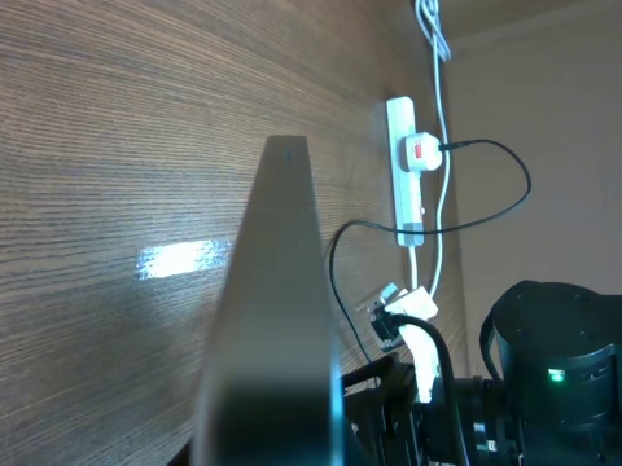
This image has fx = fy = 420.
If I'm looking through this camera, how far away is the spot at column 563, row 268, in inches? 33.3 in or so.
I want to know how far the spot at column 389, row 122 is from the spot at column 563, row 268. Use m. I get 0.508 m.
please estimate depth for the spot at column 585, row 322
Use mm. Somewhere near 225 mm.
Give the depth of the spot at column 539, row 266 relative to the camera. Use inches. Close to 34.0 in.
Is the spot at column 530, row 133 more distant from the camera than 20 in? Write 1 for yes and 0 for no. 1
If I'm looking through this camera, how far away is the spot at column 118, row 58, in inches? Its depth is about 8.5 in.
